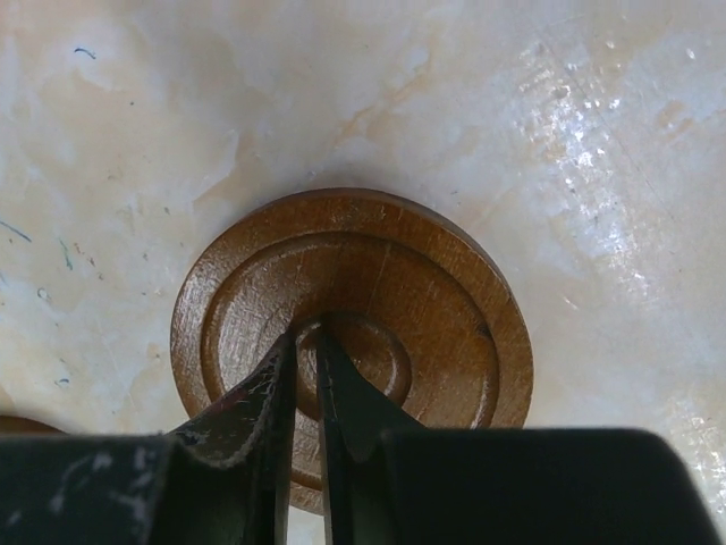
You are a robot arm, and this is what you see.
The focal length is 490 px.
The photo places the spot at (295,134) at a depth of fourteen centimetres.
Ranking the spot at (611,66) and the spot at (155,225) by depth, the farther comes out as the spot at (155,225).
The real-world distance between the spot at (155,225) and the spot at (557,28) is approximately twelve centimetres.
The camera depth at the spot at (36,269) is sixteen centimetres.
